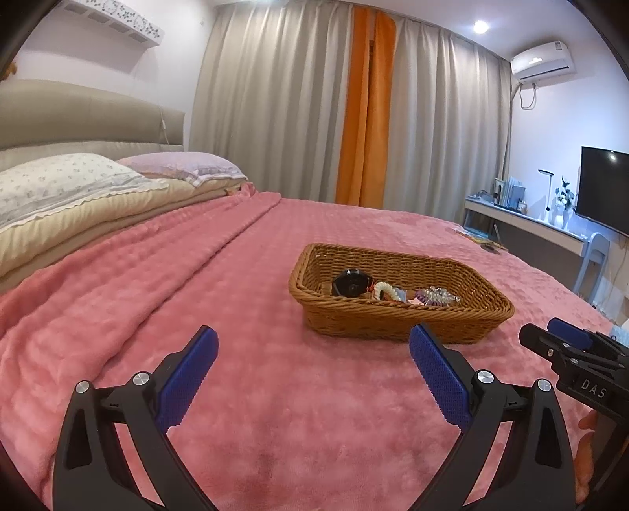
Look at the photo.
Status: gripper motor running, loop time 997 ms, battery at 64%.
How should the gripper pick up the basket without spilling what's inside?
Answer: Grip it firmly by the rim and lift it slowly while keeping it level.
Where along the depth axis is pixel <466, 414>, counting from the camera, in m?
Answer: 0.05 m
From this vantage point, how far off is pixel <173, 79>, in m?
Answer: 1.28 m
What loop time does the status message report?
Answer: 997 ms
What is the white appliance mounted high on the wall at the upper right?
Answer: An air conditioner
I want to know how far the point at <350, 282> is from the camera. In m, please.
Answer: 0.31 m
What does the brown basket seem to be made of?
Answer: Woven wicker
